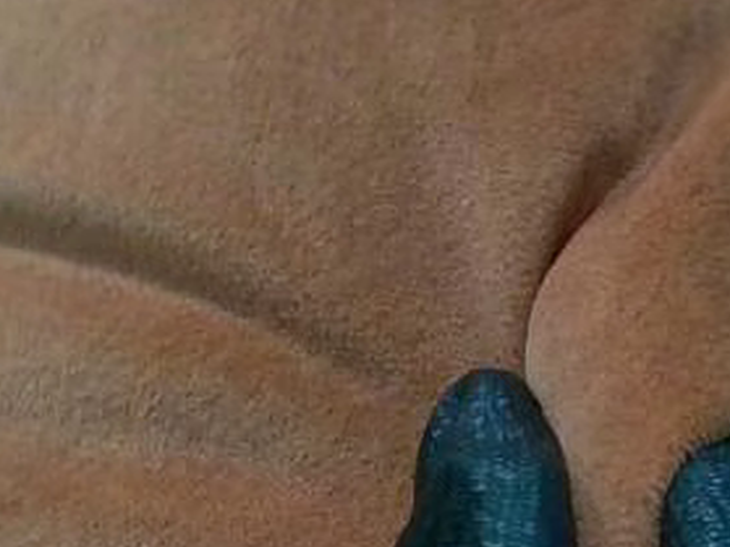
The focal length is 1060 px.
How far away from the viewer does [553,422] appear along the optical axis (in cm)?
9.0

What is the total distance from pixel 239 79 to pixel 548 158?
39 mm

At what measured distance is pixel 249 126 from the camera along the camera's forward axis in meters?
0.127

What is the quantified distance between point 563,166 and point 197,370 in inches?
1.76

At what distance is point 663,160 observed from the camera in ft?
0.364

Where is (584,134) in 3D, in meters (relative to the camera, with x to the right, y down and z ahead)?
(0.024, -0.015, 0.115)

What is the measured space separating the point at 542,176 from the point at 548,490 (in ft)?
0.155

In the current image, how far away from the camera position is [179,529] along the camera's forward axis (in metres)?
0.105

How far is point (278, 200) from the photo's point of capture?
0.122 m

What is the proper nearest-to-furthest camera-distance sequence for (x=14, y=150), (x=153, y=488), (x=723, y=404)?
(x=723, y=404) < (x=153, y=488) < (x=14, y=150)

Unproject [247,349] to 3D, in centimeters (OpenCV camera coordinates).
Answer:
(-1.2, 0.8, 11.5)

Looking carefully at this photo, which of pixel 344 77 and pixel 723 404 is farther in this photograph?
pixel 344 77

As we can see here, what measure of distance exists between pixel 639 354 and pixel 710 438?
0.037 feet

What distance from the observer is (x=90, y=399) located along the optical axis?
116mm

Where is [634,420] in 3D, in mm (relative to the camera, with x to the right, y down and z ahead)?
(23, 12, 86)

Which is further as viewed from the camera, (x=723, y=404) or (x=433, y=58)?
(x=433, y=58)

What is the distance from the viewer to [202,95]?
13.1cm

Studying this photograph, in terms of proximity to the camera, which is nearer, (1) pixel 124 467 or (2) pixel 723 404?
(2) pixel 723 404

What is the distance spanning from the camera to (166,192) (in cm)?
12.6

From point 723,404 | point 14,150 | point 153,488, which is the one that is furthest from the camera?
point 14,150

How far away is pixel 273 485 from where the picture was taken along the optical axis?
106 mm

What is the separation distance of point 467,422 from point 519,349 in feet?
0.067
